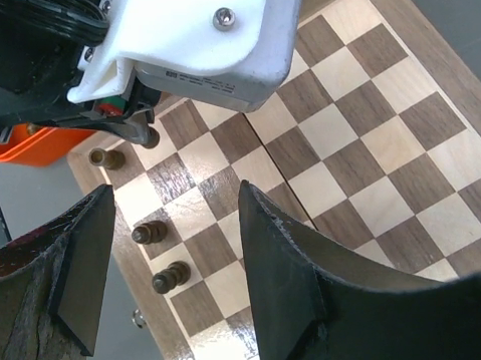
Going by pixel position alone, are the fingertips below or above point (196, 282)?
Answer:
Above.
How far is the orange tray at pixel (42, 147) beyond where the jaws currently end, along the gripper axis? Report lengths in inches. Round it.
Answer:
Approx. 5 in.
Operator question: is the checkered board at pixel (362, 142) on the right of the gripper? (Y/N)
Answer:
Y.
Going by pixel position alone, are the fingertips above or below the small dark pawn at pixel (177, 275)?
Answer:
Above.
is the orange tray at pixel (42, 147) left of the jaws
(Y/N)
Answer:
Y.
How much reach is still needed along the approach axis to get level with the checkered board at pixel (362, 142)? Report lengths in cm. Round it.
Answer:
Approx. 9 cm.
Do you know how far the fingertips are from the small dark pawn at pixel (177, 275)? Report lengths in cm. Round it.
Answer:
Approx. 14 cm.
